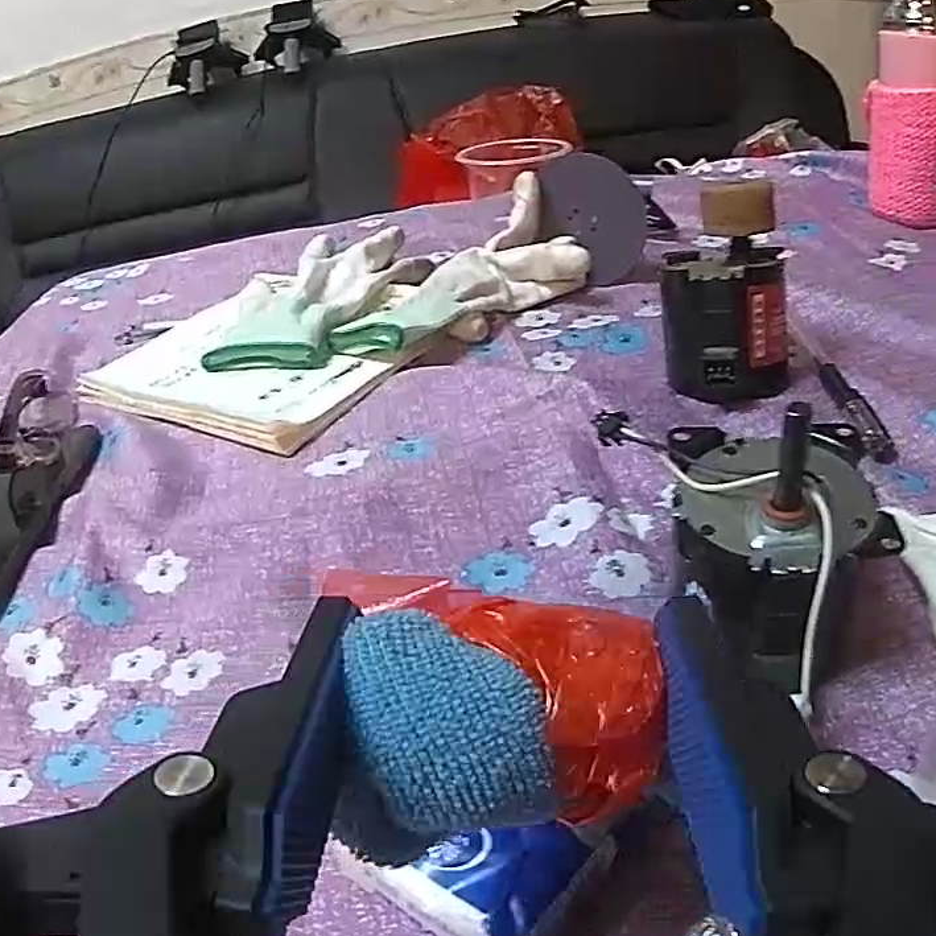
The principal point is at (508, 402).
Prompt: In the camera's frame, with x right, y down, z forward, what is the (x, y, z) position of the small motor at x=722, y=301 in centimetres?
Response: (8.9, -4.4, 33.1)

